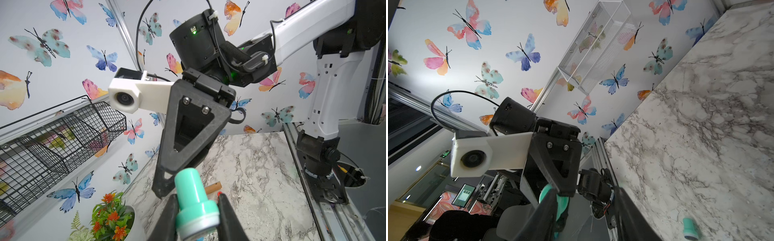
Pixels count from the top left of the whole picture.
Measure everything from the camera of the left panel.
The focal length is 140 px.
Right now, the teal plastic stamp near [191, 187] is 18 millimetres from the gripper tips.
